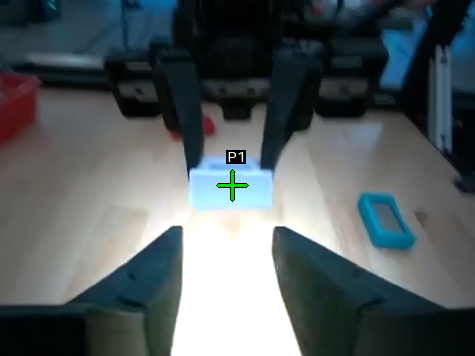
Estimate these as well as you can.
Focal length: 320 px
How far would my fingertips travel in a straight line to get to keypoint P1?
Approximately 2.9 cm.
